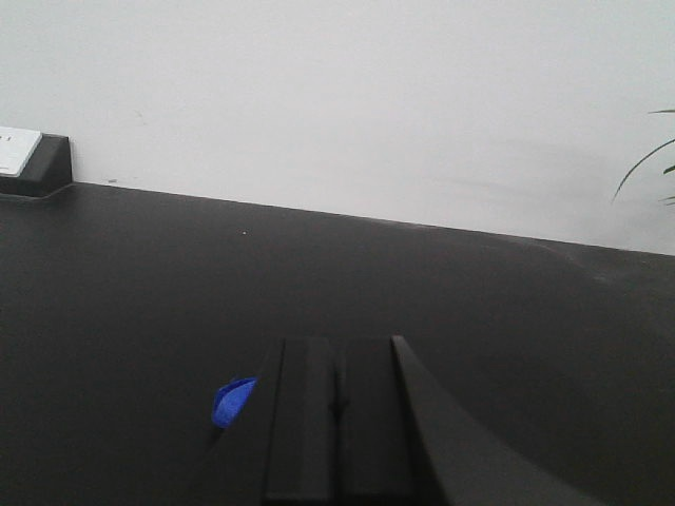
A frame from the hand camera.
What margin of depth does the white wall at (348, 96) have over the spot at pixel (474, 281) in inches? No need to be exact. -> Approx. 4 inches
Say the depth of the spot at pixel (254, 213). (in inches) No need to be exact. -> Approx. 31 inches
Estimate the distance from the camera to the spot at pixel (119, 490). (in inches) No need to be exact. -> Approx. 12 inches
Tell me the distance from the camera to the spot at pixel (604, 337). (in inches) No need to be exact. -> Approx. 22 inches
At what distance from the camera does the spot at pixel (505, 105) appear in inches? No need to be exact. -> Approx. 30 inches
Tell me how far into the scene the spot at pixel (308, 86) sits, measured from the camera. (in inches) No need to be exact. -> Approx. 30 inches
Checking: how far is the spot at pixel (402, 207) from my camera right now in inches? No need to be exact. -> Approx. 33 inches
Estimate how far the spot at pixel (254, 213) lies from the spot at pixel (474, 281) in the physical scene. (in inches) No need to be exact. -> Approx. 13 inches
